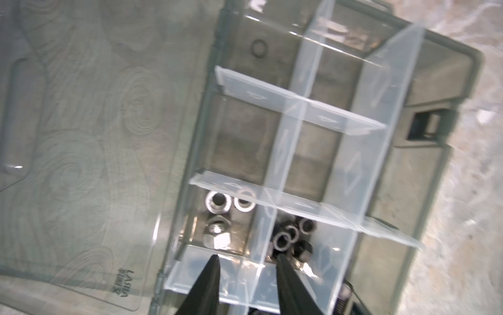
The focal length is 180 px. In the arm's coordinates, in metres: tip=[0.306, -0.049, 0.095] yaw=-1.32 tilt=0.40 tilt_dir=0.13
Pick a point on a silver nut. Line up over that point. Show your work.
Silver nut: pixel (217, 201)
Spot straight below the gripper: (242, 210)
Offset right in the image ~ -0.025 m
Offset up in the image ~ 0.006 m
Image right, in the arm's axes = (cos(yaw), sin(yaw)) = (cos(-1.32), sin(-1.32)) = (0.248, -0.969)
Image up, in the arm's axes = (-sin(yaw), cos(yaw)) = (0.969, 0.248)
Move = offset right * image right + offset up * image up = -0.025 * (0.248, -0.969) + 0.006 * (0.969, 0.248) = (0.000, 0.026) m
Target = tip + move = (0.306, -0.049) + (0.000, 0.026) = (0.306, -0.023) m
Distance to move = sqrt(0.000**2 + 0.026**2) = 0.026 m
Already lined up (within 0.02 m)? 0.026 >= 0.02, so no
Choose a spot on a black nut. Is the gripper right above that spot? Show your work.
Black nut: pixel (301, 248)
Spot straight below the gripper: (242, 210)
Offset right in the image ~ 0.060 m
Offset up in the image ~ -0.038 m
Image right, in the arm's axes = (cos(yaw), sin(yaw)) = (cos(-1.32), sin(-1.32)) = (0.248, -0.969)
Image up, in the arm's axes = (-sin(yaw), cos(yaw)) = (0.969, 0.248)
Move = offset right * image right + offset up * image up = 0.060 * (0.248, -0.969) + (-0.038) * (0.969, 0.248) = (-0.022, -0.068) m
Target = tip + move = (0.306, -0.049) + (-0.022, -0.068) = (0.284, -0.117) m
Distance to move = sqrt((-0.022)**2 + (-0.068)**2) = 0.071 m
Lined up (within 0.02 m)? 0.071 >= 0.02, so no
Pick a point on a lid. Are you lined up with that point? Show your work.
Lid: pixel (103, 70)
Spot straight below the gripper: (242, 210)
Offset right in the image ~ -0.127 m
Offset up in the image ~ 0.124 m
Image right, in the arm's axes = (cos(yaw), sin(yaw)) = (cos(-1.32), sin(-1.32)) = (0.248, -0.969)
Image up, in the arm's axes = (-sin(yaw), cos(yaw)) = (0.969, 0.248)
Move = offset right * image right + offset up * image up = -0.127 * (0.248, -0.969) + 0.124 * (0.969, 0.248) = (0.089, 0.154) m
Target = tip + move = (0.306, -0.049) + (0.089, 0.154) = (0.395, 0.105) m
Distance to move = sqrt(0.089**2 + 0.154**2) = 0.178 m
Lined up (within 0.02 m)? 0.178 >= 0.02, so no
